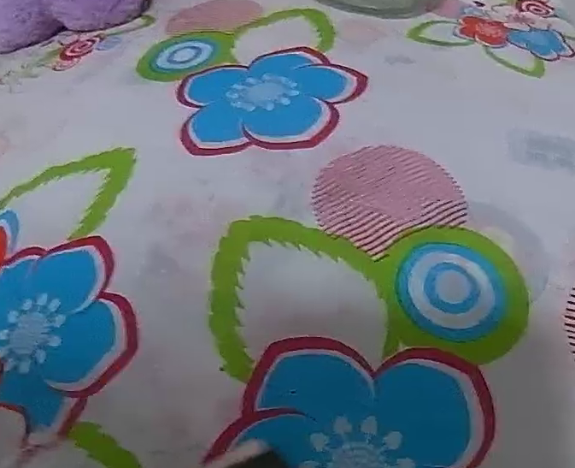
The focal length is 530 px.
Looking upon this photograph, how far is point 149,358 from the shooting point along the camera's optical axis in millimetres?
150

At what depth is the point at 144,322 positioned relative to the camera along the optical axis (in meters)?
0.159

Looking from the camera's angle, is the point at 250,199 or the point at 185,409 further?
the point at 250,199

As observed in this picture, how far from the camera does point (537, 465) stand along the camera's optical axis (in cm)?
11.9

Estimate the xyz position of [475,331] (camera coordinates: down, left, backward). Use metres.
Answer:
(0.027, -0.056, -0.149)

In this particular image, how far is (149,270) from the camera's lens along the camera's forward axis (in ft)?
0.569

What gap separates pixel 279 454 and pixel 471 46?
0.793ft

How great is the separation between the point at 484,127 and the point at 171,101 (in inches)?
5.59

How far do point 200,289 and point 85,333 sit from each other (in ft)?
0.132

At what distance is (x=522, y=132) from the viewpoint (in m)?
0.215

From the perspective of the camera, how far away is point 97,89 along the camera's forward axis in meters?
0.267

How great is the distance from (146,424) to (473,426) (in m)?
0.091

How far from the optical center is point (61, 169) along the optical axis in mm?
220

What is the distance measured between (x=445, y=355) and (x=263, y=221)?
0.077m

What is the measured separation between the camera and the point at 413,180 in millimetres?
194

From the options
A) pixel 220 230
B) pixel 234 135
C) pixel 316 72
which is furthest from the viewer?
pixel 316 72

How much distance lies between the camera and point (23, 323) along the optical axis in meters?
0.164

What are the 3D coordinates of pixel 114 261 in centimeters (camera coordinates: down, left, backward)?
(0.8, 6.0, -17.8)

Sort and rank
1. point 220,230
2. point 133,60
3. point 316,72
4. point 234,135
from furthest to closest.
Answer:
point 133,60
point 316,72
point 234,135
point 220,230

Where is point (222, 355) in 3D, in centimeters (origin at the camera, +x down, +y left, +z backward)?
(3.5, 1.9, -14.9)

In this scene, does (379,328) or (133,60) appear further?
(133,60)

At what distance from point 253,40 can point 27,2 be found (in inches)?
6.51

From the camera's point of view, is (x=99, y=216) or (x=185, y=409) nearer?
(x=185, y=409)
